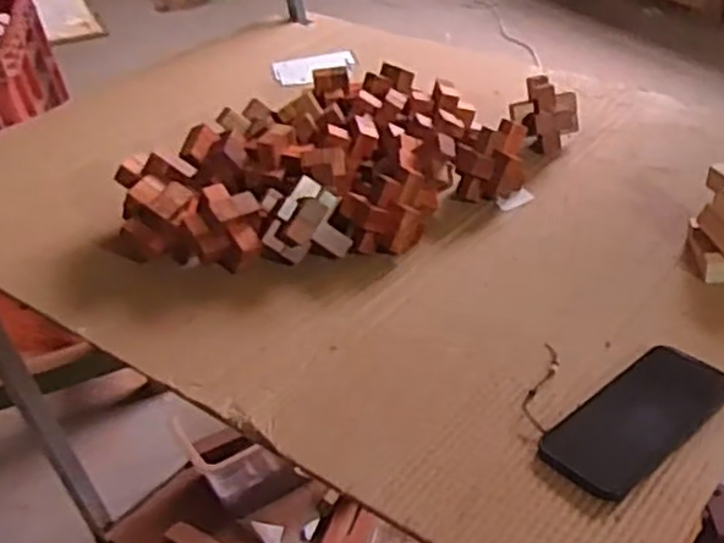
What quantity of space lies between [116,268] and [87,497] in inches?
23.41

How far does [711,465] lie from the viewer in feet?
1.768

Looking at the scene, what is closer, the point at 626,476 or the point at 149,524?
the point at 626,476

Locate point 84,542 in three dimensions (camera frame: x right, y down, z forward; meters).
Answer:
(-0.520, 0.519, 1.527)

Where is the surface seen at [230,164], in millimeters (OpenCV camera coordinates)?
(-139, -114, 906)

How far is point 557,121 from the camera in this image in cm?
94.0

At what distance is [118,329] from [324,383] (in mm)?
225

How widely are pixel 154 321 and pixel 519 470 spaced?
394mm

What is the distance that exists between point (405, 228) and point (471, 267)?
7.8cm

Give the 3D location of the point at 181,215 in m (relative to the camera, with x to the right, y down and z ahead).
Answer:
(-0.173, -0.051, 0.815)

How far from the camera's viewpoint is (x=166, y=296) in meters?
0.817

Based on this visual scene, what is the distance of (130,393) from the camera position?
71.87 inches

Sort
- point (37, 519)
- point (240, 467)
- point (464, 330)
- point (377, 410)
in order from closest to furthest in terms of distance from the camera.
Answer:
point (377, 410) → point (464, 330) → point (240, 467) → point (37, 519)

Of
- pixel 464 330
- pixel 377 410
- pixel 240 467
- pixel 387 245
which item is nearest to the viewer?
pixel 377 410

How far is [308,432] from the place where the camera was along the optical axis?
0.617 meters

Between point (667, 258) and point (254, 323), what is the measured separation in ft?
1.331

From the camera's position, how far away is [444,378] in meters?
0.645

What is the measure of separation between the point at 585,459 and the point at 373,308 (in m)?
0.265

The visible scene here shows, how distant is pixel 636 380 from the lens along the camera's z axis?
2.005 feet

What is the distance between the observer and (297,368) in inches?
27.07

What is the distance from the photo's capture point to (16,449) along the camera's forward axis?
5.616 feet

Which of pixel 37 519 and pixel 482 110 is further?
pixel 37 519
